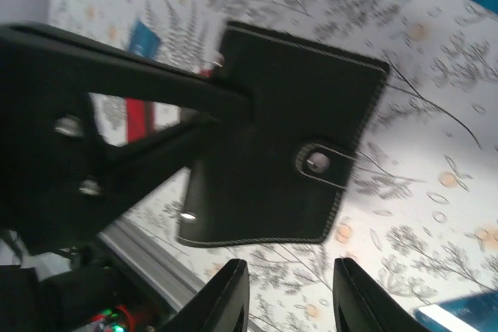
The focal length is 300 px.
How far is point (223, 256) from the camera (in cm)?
26.8
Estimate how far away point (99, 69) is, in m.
0.088
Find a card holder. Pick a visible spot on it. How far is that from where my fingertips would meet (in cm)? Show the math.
Where the fingertips would meet: pixel (295, 274), depth ≈ 9.5 cm
Card holder: pixel (271, 138), depth ≈ 13.7 cm
Forward = object depth - fingertip depth = 13.7 - 9.5 = 4.2 cm
Right of the fingertips ≈ -1.0 cm
Down from the fingertips ≈ -4.8 cm
Distance = √(forward² + right² + down²) = √(4.2² + (-1.0)² + (-4.8)²) = 6.5 cm
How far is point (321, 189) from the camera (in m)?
0.156
